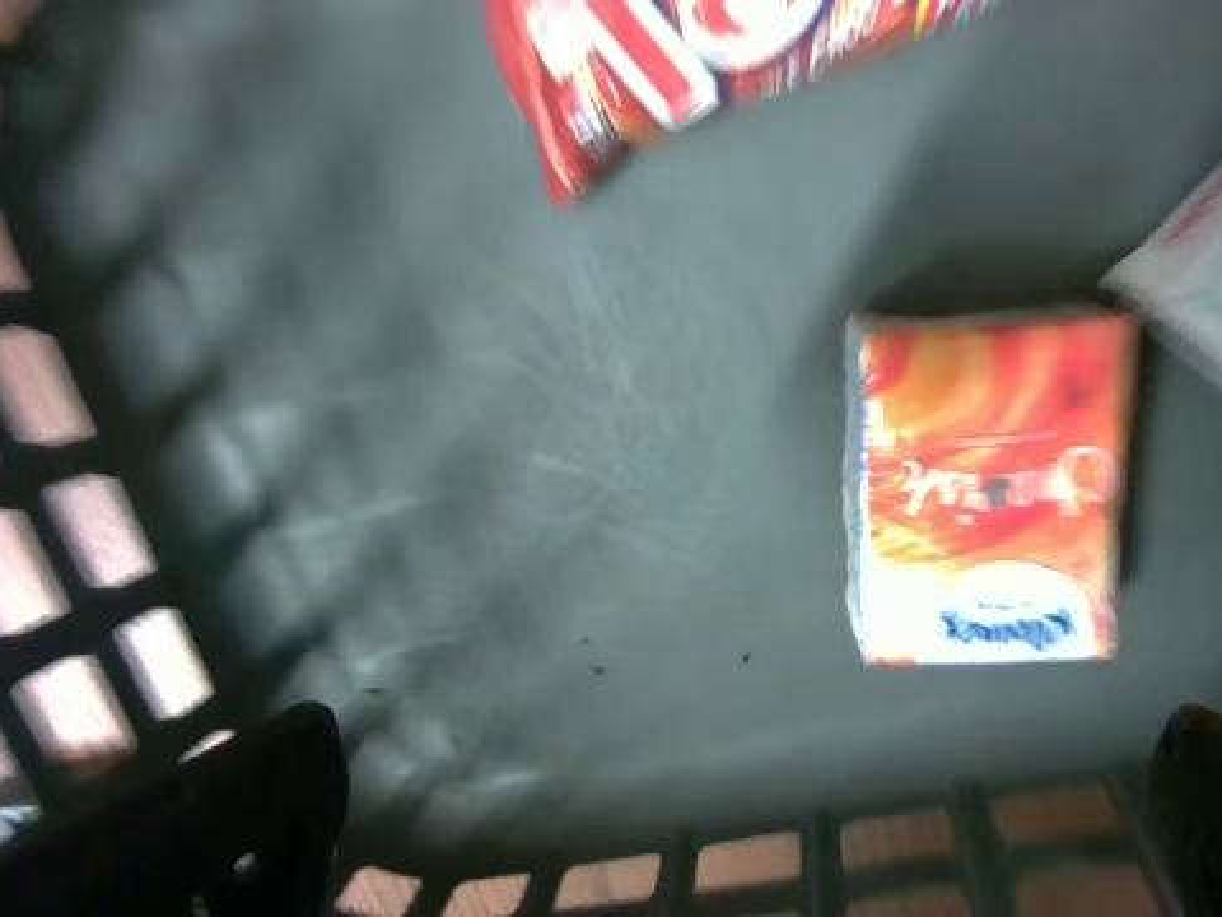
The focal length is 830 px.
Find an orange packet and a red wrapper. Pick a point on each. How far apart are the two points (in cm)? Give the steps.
Orange packet: pixel (994, 396), depth ≈ 16.7 cm
Red wrapper: pixel (619, 67), depth ≈ 16.0 cm
Gap across the image ≈ 9.8 cm
Depth gap = 16.7 - 16.0 = 0.7 cm
Straight-line distance = √(gap across the image² + depth gap²) = √(9.8² + 0.7²) = 9.8 cm
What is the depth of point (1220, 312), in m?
0.160
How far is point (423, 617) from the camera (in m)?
0.219
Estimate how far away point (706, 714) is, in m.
0.215
